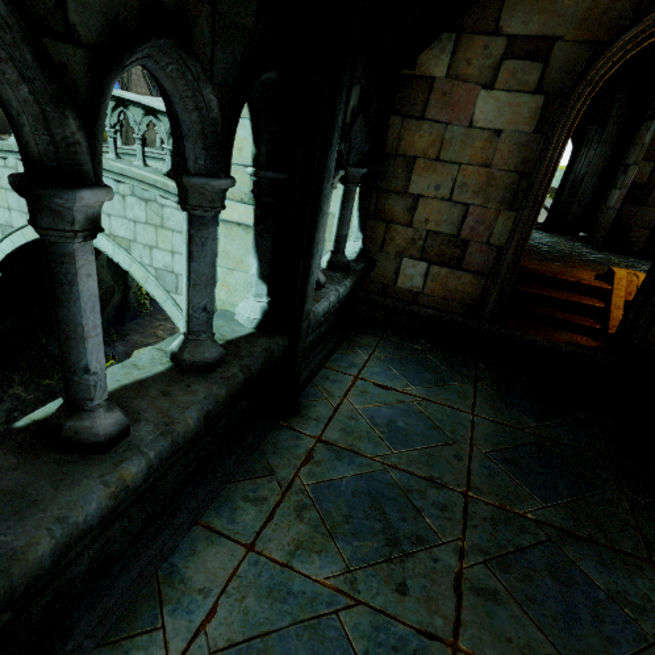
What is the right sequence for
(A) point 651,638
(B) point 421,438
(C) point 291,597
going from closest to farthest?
(C) point 291,597, (A) point 651,638, (B) point 421,438

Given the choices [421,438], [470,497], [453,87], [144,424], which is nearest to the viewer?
[144,424]

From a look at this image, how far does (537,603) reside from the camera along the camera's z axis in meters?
2.78

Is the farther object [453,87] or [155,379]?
[453,87]

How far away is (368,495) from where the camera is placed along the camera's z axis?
11.1 feet

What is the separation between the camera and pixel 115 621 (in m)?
2.11

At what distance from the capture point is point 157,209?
26.6 feet

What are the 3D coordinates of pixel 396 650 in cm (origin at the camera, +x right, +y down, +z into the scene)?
(39, 185, 230)

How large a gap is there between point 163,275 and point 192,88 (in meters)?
7.03

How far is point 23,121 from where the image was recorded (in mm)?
1410

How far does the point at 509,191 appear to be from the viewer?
5957 mm

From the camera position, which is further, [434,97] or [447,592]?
[434,97]

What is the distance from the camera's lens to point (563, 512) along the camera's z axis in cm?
363

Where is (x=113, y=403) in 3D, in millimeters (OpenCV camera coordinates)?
(-1160, 411, 2158)

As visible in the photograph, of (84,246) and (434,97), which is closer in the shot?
(84,246)

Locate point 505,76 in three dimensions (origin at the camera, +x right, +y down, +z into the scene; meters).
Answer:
(2.12, -3.00, 5.59)

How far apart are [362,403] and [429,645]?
2484 millimetres

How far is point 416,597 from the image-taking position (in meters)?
2.63

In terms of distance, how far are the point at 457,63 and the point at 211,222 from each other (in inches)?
185

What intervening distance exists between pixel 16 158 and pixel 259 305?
8.70m

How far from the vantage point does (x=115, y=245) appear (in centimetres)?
863

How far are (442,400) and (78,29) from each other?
4.55 meters

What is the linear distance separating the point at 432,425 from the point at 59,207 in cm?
390
